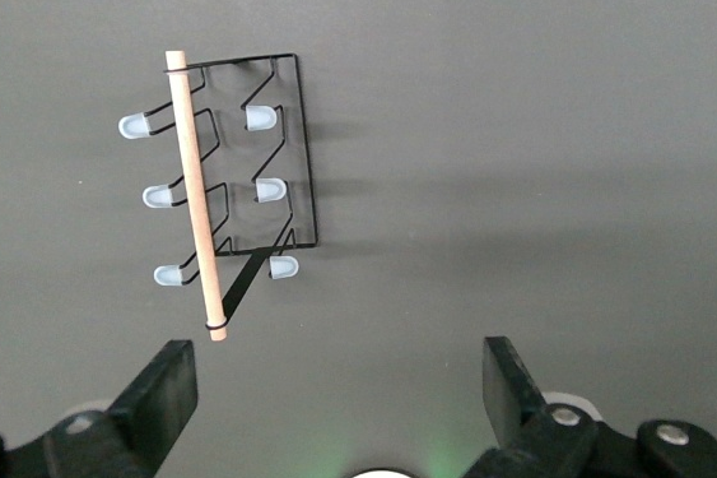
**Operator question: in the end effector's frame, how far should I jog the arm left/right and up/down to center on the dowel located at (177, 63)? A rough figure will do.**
left 14cm, then up 14cm

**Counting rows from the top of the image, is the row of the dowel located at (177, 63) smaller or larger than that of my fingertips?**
smaller

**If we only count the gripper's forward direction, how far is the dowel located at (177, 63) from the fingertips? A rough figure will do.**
22cm

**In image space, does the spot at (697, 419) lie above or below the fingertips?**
below

